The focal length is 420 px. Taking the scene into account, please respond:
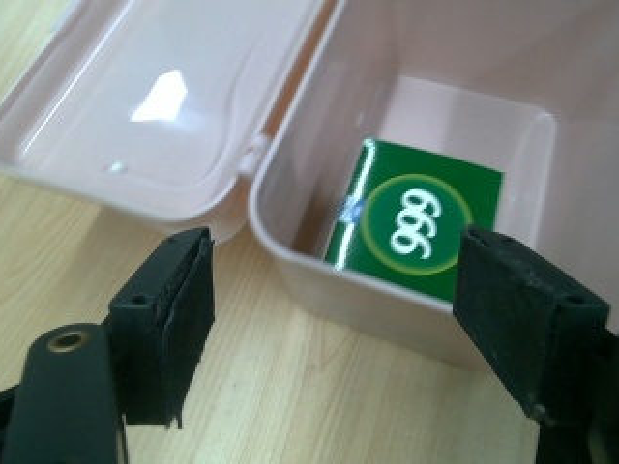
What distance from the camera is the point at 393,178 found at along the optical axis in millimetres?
305

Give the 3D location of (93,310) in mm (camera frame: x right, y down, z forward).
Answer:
(-178, 65, 337)

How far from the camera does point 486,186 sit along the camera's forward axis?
0.304 m

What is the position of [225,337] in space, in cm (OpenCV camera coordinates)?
(-6.8, 8.4, 33.4)

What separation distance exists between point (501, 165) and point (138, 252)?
329 mm

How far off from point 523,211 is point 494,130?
0.082m

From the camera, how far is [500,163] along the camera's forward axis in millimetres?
378

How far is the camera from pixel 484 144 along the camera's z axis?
15.20 inches

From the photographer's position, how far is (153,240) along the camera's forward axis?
0.369 m

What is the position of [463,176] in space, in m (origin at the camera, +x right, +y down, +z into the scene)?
(0.110, -0.040, 0.306)

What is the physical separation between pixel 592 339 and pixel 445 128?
35.3 cm

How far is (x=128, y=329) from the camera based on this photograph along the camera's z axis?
70mm

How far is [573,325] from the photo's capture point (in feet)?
0.220

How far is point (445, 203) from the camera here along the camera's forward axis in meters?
0.298

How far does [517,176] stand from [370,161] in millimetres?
151

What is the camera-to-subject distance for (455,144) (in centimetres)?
38.6
